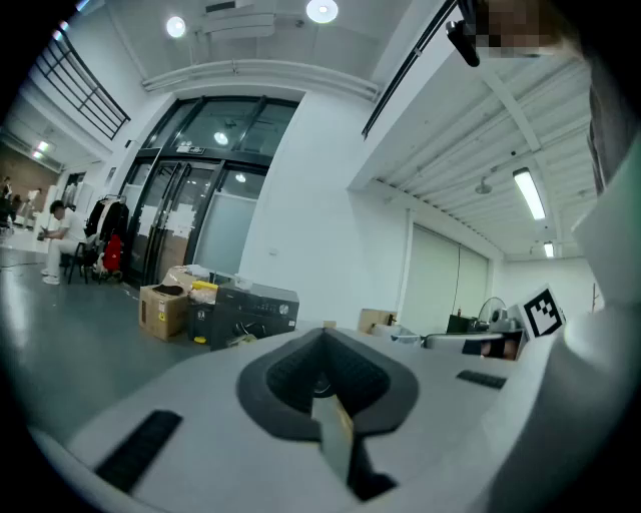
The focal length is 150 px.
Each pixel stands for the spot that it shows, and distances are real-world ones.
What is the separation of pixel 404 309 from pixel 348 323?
3.542 feet

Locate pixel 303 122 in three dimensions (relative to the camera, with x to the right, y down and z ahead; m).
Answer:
(-0.296, -2.301, 2.119)

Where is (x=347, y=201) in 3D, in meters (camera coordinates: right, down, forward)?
(0.378, -0.774, 2.109)

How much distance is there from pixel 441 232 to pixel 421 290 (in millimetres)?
1309

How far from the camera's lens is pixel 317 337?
0.098m

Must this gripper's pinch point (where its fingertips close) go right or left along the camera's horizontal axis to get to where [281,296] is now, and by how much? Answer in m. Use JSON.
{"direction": "left", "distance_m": 0.306}

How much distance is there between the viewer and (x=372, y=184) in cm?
215.2

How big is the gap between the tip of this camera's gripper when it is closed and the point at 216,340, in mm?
1221

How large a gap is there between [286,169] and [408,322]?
313.5cm

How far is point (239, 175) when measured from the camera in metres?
2.273

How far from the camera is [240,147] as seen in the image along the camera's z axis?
7.554 feet

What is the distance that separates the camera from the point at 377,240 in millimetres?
2152

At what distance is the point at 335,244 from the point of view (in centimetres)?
201.2

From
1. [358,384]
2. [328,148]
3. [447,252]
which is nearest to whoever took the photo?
[358,384]

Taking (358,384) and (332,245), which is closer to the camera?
(358,384)

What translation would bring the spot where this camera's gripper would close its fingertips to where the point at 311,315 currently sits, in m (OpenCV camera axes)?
(-0.125, 0.728, 1.764)

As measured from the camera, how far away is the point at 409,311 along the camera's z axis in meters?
2.303

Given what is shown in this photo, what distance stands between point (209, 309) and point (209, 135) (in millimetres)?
3287

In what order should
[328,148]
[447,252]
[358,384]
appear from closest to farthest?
1. [358,384]
2. [328,148]
3. [447,252]

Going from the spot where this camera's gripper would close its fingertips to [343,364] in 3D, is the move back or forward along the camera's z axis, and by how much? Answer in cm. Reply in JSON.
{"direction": "back", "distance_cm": 2.8}

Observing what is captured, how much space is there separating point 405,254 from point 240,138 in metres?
3.636

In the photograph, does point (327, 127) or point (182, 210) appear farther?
point (327, 127)

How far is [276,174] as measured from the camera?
1.945 meters

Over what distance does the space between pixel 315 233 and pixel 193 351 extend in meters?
1.962

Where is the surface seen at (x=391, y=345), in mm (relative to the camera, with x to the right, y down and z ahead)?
(40, 52, 74)

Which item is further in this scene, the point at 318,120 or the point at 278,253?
the point at 318,120

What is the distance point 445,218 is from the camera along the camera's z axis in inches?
96.38
